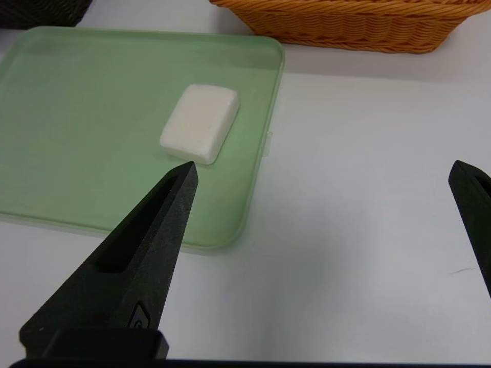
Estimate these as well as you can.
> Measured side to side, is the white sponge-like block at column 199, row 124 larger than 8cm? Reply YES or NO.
NO
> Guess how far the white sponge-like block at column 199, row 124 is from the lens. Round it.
34cm
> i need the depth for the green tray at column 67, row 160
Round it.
38cm
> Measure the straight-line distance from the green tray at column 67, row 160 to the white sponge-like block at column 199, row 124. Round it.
17cm
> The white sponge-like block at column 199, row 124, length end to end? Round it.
9cm
